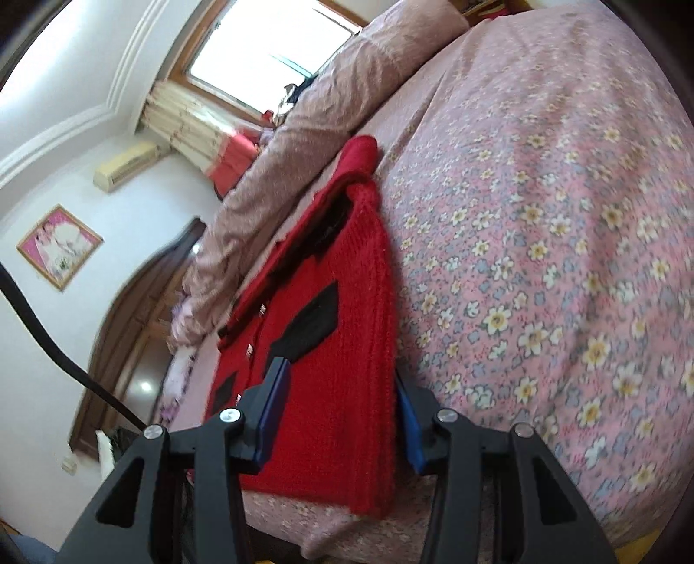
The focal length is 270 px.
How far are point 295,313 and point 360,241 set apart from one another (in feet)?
0.34

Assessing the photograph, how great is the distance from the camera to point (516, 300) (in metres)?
0.09

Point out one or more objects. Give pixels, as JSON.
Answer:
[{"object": "floral bed", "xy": [564, 243]}]

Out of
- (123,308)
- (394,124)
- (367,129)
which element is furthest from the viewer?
(123,308)

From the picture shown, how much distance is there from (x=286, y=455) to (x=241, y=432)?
107mm

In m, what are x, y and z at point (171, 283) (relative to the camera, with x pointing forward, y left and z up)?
(1.688, 1.207, 0.098)

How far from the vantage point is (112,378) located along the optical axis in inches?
44.22

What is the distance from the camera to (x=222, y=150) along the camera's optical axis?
7.356 feet

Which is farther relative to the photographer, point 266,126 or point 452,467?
point 266,126

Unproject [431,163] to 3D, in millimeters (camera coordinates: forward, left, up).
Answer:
(194, -80, 112)

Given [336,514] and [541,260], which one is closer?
[541,260]

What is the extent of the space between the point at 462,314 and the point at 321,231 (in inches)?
8.16

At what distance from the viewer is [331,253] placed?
0.24 metres

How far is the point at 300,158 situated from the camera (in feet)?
1.90

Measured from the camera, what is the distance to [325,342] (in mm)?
185

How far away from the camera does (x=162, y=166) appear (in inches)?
85.77

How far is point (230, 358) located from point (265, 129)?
267.4 centimetres

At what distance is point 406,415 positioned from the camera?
0.09 meters
